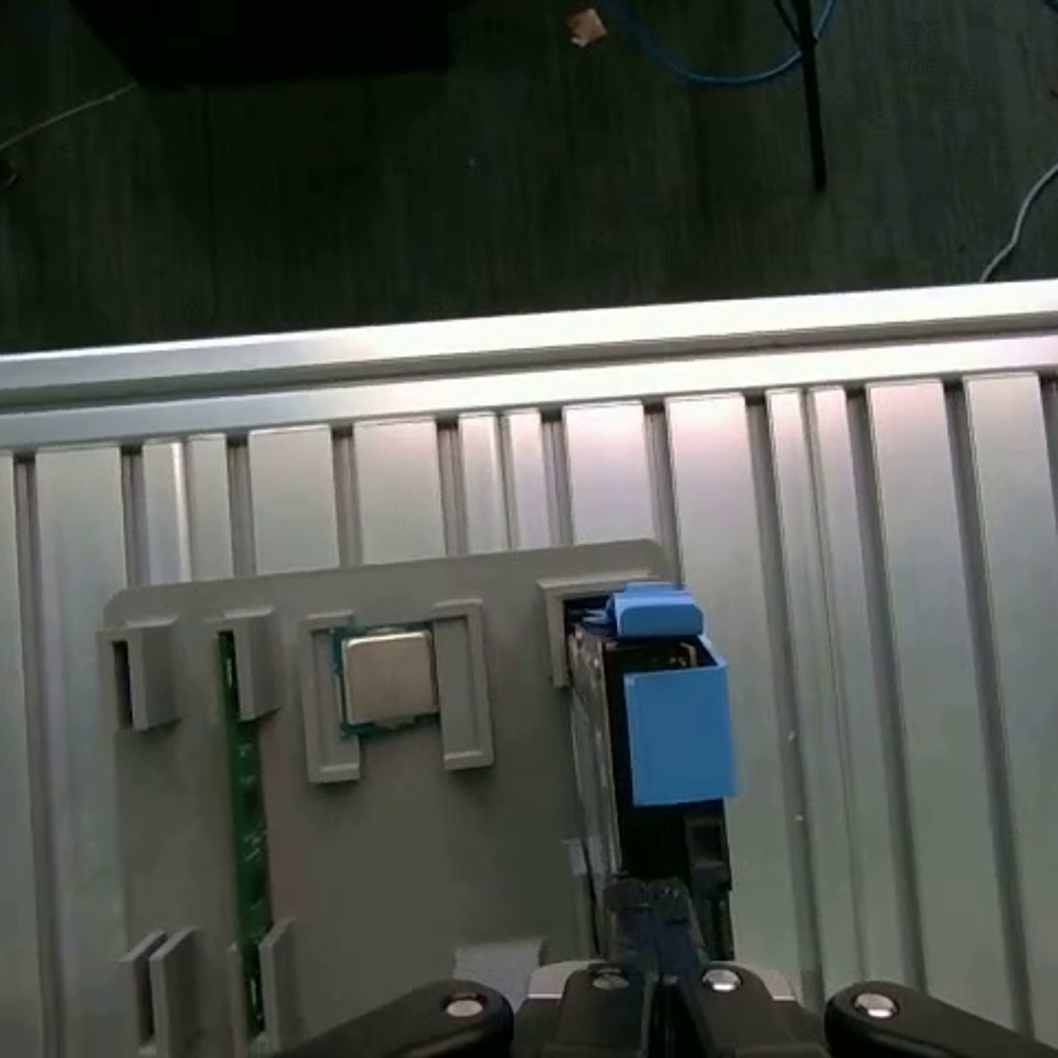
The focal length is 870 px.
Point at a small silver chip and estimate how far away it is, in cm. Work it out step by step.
Pixel: (391, 682)
Endpoints: (383, 634), (392, 726)
Size in the image = sqrt((392 - 383)^2 + (726 - 634)^2) = 92 px
Real size ≈ 3.3 cm
Distance from the camera = focal length * real size / size in the image = 870 * 3.3 / 92 = 31.2 cm
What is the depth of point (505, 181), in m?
1.166
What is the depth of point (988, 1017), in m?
0.327
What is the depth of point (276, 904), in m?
0.309
